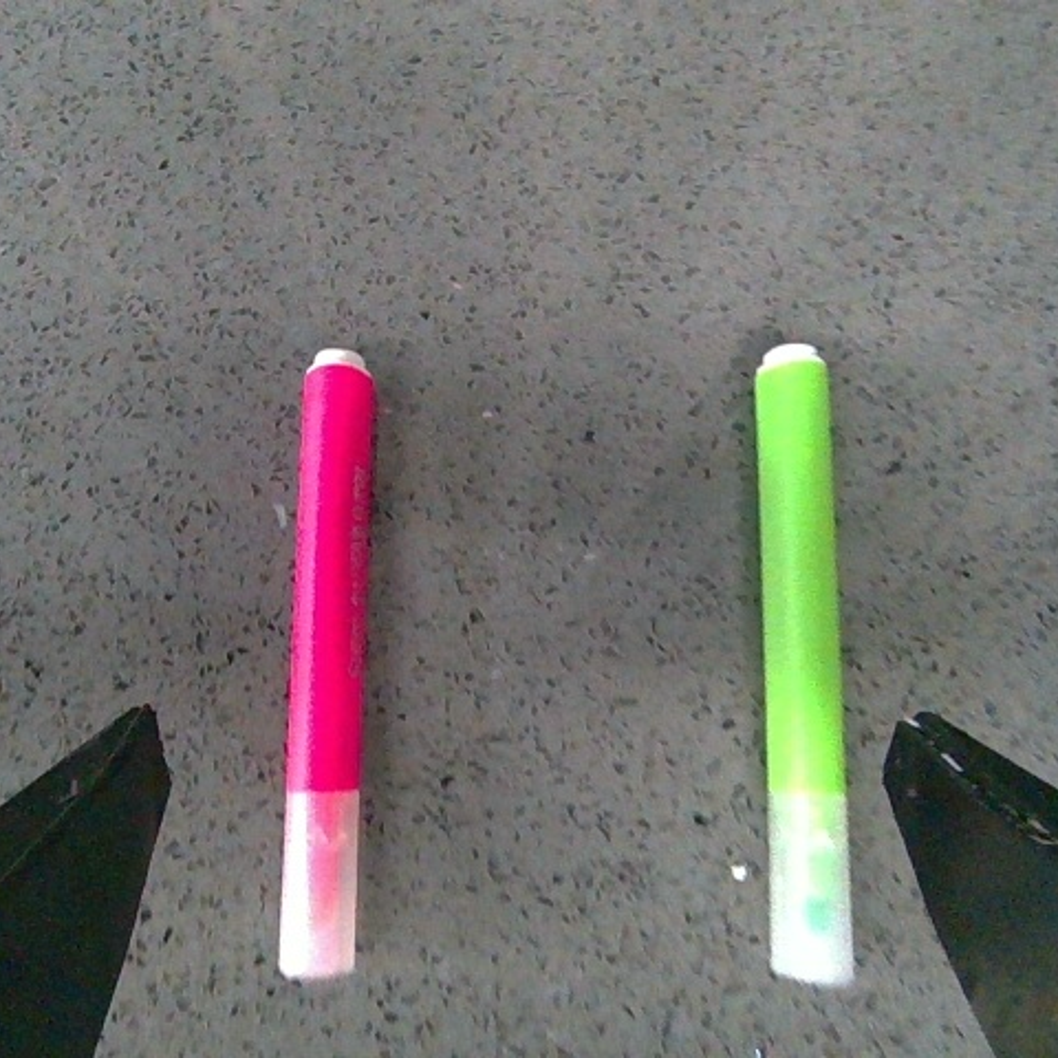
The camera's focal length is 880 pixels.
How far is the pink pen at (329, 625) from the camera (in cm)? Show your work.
Physical size ≈ 13.1 cm
Edges: (315, 978), (340, 350)
Size in the image = √((340 − 315)² + (978 − 350)²) = 628 px
Depth = focal length × physical size ÷ size in the image = 880 × 13.1 ÷ 628 = 18.4 cm
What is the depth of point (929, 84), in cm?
22.1
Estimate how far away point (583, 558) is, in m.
0.194
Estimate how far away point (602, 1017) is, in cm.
17.2
